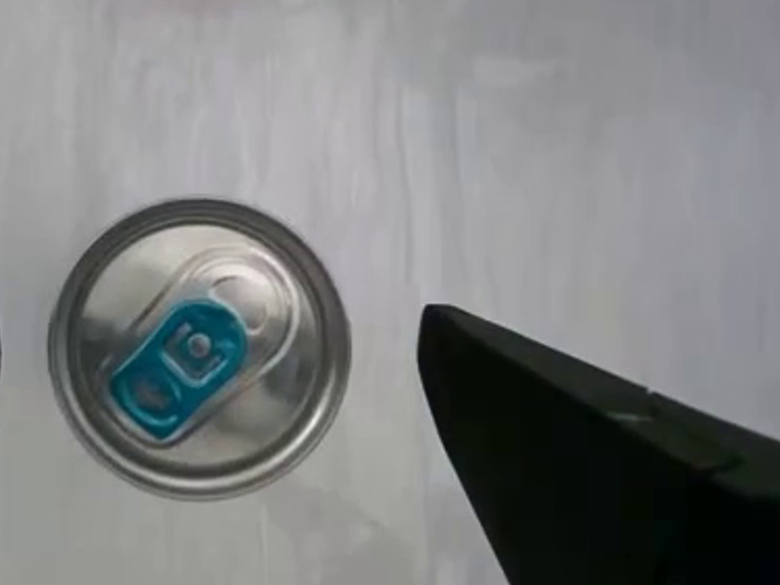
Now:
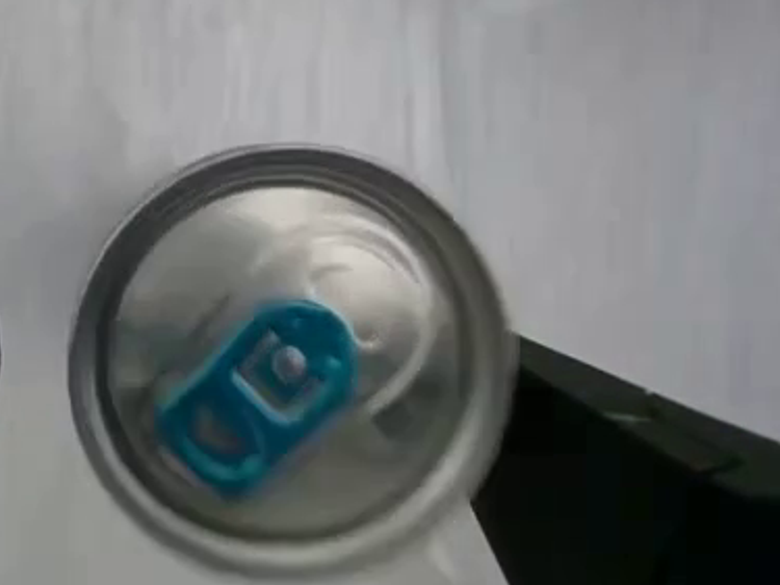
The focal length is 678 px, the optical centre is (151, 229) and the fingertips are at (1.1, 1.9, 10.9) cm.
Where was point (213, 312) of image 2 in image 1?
[146, 310]
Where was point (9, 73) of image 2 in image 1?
[13, 142]
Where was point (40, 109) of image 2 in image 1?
[39, 172]
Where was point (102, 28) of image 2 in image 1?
[91, 105]
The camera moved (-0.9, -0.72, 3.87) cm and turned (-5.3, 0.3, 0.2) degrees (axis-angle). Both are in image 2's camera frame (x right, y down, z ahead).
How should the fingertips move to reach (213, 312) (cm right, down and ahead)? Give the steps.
Same point in image 1: (146, 310)
Lens distortion: small
Without the rotation = (146, 310) rotated by (5.3, -0.3, -0.2) degrees = (143, 247)
Parallax in x = 143 - 213 = -70 px
Pixels from centre = 143 - 151 = -8 px
Depth = (focal length * move right - pixels from centre * move ahead) / parallax = (678 * (-0.9) - (-8) * 3.87) / (-70) = (-610.2 - (-30.96)) / (-70) = -579.24 / (-70) = 8.3 cm
Right of the camera = (x - centre x) * depth / focal length = (213 - 151) * 8.3 / 678 = 0.8 cm
Down from the camera = (y - centre y) * depth / focal length = (312 - 229) * 8.3 / 678 = 1.0 cm
From the fingertips = (right, down, depth) - fingertips = (0.8, 1.0, 8.3) - (1.1, 1.9, 10.9) = (-0.3, -0.9, -2.6) cm
Would the fingertips close on that exact spot? maybe
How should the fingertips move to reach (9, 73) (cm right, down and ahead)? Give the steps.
Same point in image 1: (13, 142)
Lens distortion: small
Without the rotation = (13, 142) rotated by (5.3, -0.3, -0.2) degrees = (7, 78)
Parallax in y = 78 - 73 = 5 px, too small to triangulate
Depth by eye ≈ 21.6 cm
Right of the camera = (x - centre x) * depth / focal length = (9 - 151) * 21.6 / 678 = -4.5 cm
Down from the camera = (y - centre y) * depth / focal length = (73 - 229) * 21.6 / 678 = -5.0 cm
From the fingertips = (right, down, depth) - fingertips = (-4.5, -5.0, 21.6) - (1.1, 1.9, 10.9) = (-5.6, -6.9, 10.7) cm
Would the fingertips close on that exact spot? no
